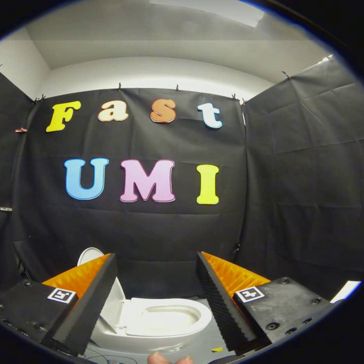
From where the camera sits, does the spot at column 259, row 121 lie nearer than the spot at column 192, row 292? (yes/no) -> no
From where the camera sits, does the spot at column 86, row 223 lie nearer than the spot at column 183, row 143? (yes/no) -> yes
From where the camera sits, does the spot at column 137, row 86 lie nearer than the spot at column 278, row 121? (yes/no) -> no
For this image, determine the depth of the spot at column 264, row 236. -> 102.8 centimetres
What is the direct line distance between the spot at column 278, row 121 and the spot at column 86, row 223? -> 162.0 centimetres
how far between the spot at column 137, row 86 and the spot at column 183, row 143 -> 87.1 centimetres
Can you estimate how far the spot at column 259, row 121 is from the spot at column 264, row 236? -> 104.0 centimetres
